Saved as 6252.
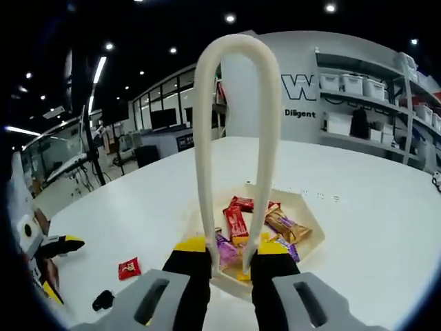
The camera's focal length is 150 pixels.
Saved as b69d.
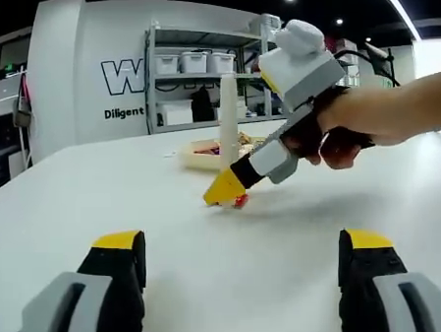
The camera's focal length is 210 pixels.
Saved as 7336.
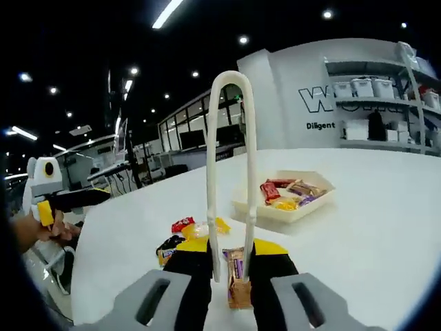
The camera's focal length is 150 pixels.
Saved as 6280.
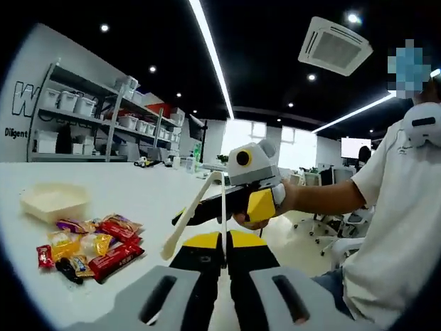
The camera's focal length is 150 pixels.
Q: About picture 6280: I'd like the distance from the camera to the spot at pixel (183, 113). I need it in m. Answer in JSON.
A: {"result_m": 5.048}
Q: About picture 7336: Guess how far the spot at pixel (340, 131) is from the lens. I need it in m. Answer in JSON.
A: {"result_m": 1.450}
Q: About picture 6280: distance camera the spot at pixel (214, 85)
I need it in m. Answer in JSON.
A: {"result_m": 3.695}
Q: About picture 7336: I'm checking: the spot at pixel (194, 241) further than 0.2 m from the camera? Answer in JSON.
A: {"result": false}
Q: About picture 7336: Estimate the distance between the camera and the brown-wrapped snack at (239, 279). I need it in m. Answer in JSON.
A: {"result_m": 0.110}
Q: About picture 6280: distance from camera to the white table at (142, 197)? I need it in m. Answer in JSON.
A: {"result_m": 0.439}
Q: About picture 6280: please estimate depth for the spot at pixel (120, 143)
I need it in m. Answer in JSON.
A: {"result_m": 2.416}
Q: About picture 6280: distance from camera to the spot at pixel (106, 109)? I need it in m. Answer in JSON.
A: {"result_m": 2.251}
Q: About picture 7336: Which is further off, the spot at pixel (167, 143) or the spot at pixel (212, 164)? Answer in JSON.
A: {"result": "spot at pixel (167, 143)"}
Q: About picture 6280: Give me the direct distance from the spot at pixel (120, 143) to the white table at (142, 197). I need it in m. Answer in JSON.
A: {"result_m": 2.642}
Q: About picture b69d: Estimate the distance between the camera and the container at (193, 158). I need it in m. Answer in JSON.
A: {"result_m": 0.370}
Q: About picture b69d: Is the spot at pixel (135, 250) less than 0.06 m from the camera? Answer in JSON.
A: {"result": false}
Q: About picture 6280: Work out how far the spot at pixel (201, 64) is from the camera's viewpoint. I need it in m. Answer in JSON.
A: {"result_m": 2.736}
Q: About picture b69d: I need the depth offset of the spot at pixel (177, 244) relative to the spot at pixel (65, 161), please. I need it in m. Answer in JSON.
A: {"result_m": -0.355}
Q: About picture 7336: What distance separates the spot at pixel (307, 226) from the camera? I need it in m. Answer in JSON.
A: {"result_m": 0.186}
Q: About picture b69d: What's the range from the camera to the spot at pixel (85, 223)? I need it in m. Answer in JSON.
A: {"result_m": 0.198}
